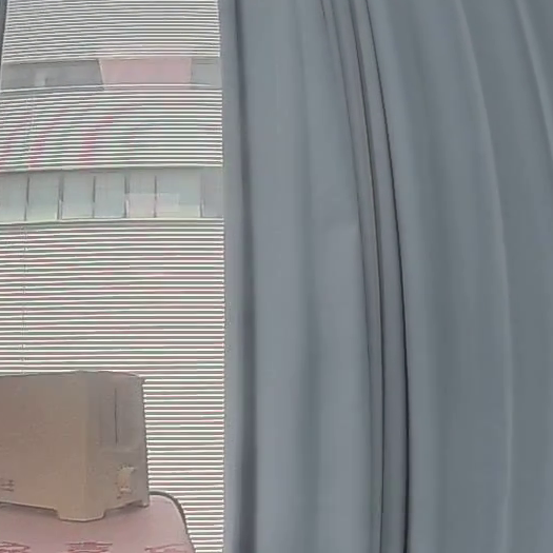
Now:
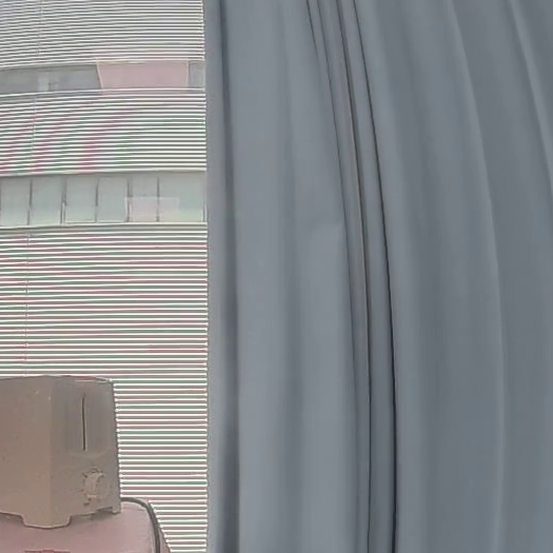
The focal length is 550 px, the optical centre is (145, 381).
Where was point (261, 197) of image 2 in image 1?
[279, 196]
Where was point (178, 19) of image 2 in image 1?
[180, 16]
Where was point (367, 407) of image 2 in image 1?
[381, 401]
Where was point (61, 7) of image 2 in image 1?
[74, 4]
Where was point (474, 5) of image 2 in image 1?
[483, 8]
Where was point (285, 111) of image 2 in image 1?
[302, 111]
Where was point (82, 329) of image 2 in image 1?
[98, 325]
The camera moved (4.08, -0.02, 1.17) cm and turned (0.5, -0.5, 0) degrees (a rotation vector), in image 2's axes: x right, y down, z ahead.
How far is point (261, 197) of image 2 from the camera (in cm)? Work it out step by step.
In image 1: (279, 196)
Lens distortion: too large to triangulate
Estimated depth ≈ 88.3 cm
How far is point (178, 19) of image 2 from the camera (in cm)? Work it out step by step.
In image 1: (180, 16)
Lens distortion: too large to triangulate
Estimated depth ≈ 112.4 cm
